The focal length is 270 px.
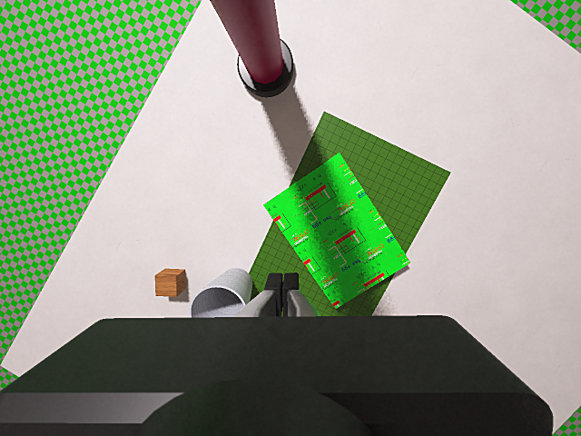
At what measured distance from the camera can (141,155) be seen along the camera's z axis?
47.8cm

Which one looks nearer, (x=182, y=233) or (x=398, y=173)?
(x=398, y=173)

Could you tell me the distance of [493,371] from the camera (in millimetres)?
63

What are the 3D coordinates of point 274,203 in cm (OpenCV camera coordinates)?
(-2.6, -2.5, 45.1)

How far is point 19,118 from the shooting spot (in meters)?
1.354

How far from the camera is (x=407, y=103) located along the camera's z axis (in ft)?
1.472

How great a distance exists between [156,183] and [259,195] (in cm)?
18.4

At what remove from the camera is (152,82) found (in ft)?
4.281

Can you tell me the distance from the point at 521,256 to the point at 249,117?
532mm

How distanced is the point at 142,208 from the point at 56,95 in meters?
1.345

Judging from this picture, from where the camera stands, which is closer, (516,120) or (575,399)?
(516,120)

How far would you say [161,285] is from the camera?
1.545ft

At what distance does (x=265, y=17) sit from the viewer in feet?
0.864

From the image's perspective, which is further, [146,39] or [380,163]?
[146,39]

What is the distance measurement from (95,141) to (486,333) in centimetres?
168.9

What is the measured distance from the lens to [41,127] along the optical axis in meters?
1.356

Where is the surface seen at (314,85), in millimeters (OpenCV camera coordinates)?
(40, -219, 450)
